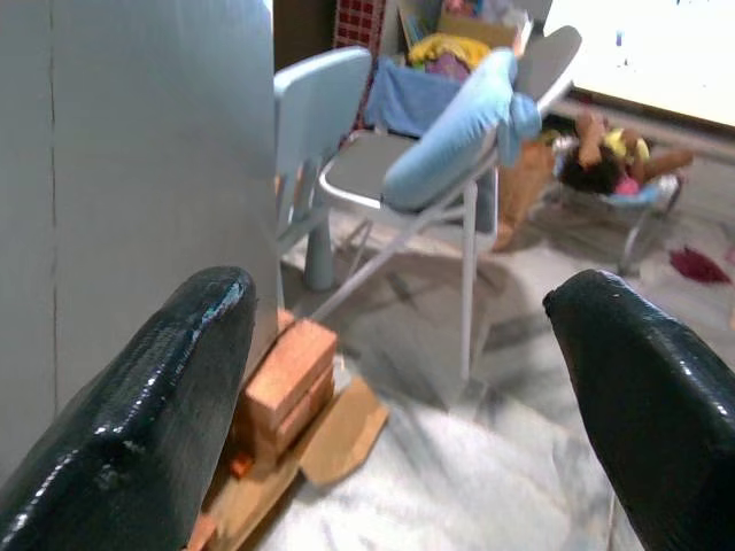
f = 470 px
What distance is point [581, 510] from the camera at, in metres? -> 0.915 m.
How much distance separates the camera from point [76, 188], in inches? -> 15.2 in.
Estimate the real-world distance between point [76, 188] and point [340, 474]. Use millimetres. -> 708 mm.
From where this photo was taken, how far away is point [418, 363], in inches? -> 46.2 in.
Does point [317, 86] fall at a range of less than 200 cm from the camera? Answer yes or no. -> Yes.
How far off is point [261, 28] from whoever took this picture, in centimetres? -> 57.1 cm.
